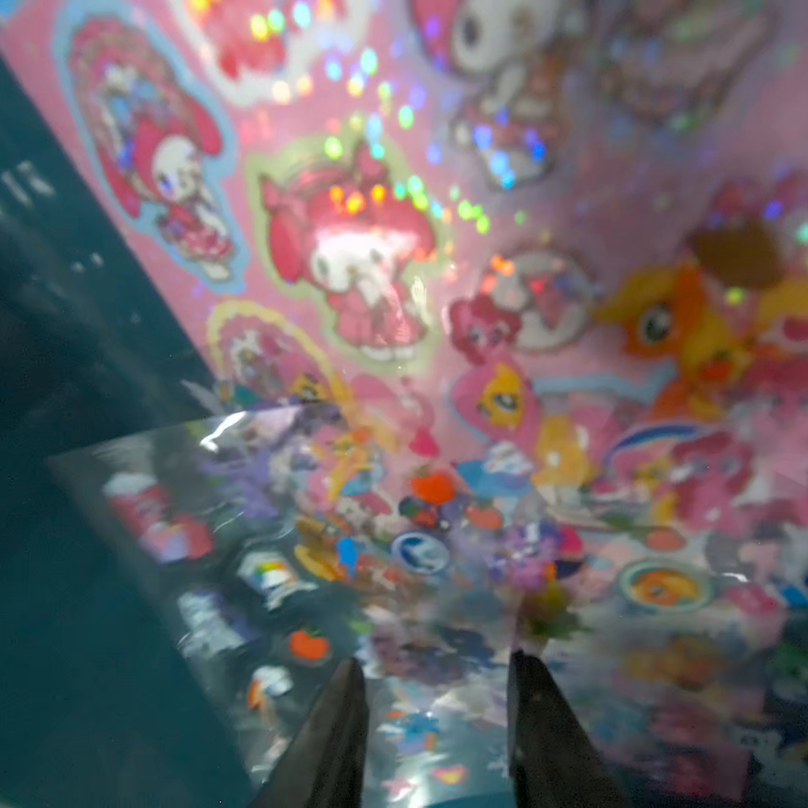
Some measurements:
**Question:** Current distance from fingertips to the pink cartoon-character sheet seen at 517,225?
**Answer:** 0.083 metres.

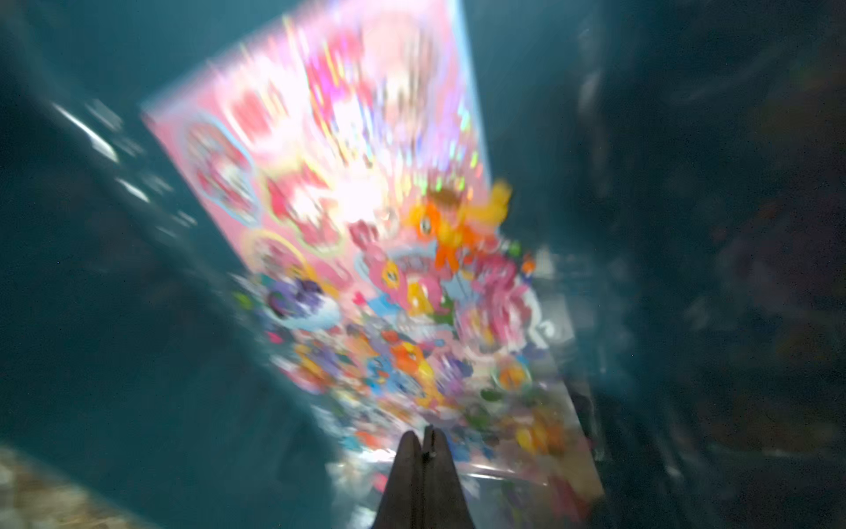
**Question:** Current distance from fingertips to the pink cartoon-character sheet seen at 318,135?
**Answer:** 0.088 metres.

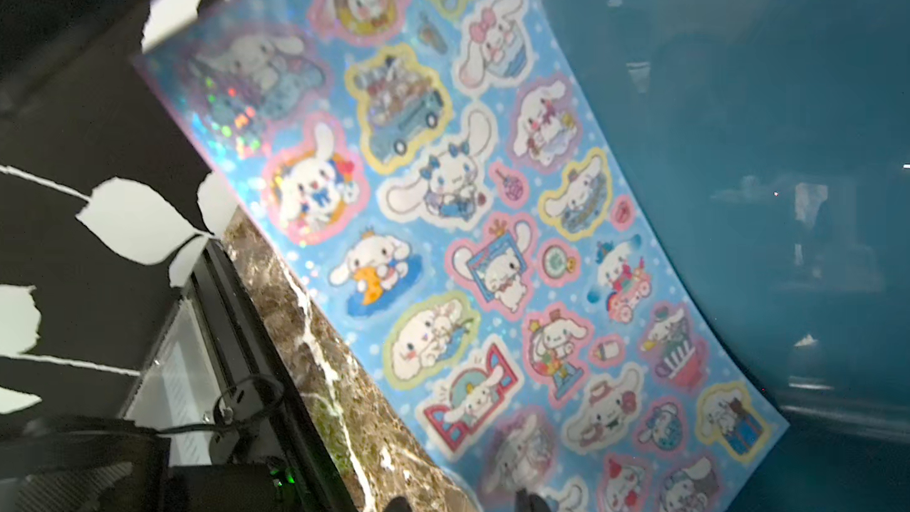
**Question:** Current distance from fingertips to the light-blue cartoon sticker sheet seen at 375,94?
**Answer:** 0.088 metres.

